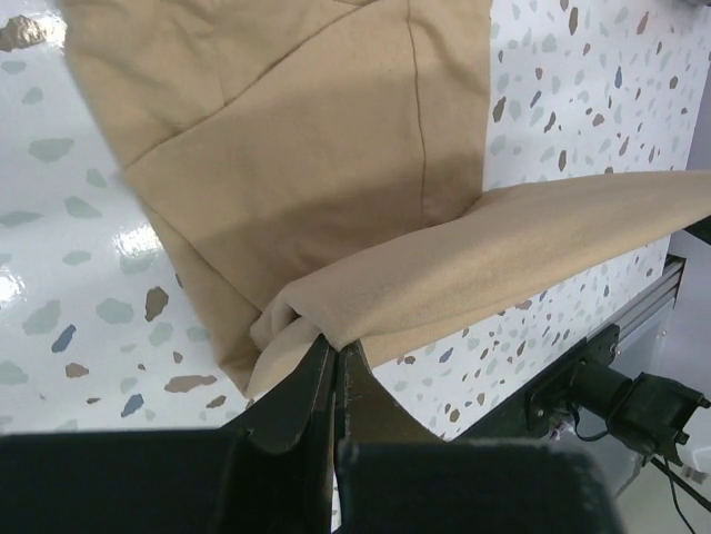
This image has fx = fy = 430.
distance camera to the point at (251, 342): 11.1 inches
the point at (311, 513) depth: 2.4 inches
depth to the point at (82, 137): 7.7 inches
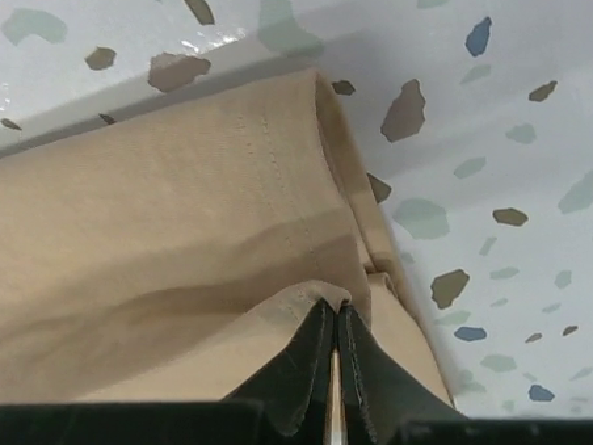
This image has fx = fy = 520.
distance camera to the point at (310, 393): 3.2 inches
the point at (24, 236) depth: 7.7 inches
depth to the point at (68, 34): 6.3 inches
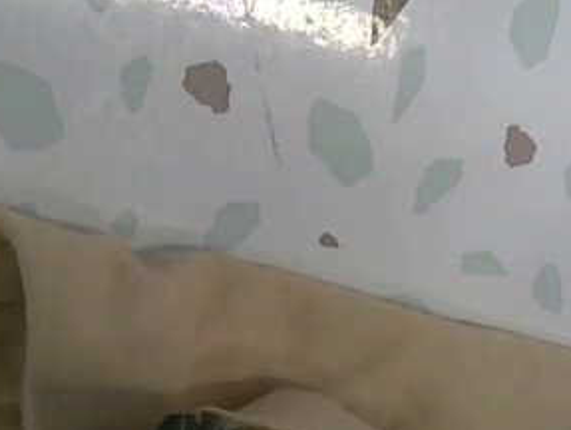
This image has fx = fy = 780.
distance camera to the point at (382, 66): 6.6 inches
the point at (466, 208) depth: 7.4 inches
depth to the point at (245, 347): 6.6 inches
